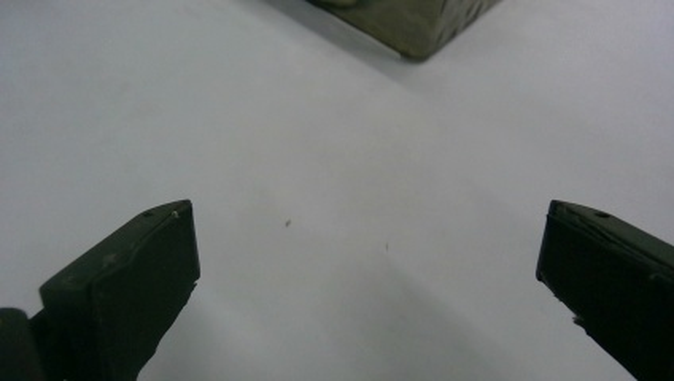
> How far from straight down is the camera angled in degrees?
31°
